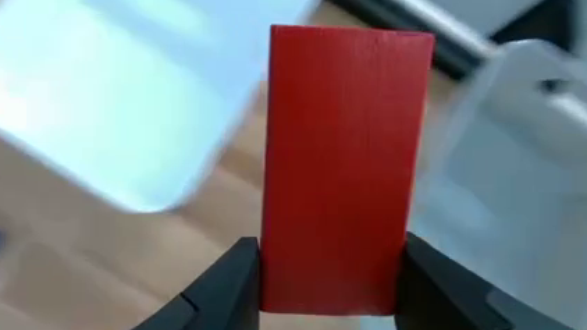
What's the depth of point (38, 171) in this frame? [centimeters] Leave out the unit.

26.8

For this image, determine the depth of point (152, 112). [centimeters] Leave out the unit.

28.7

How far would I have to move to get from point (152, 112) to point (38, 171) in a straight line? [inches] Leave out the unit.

3.1

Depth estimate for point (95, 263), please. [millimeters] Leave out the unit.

267

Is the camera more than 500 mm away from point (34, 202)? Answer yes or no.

no

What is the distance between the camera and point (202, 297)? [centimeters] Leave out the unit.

7.2

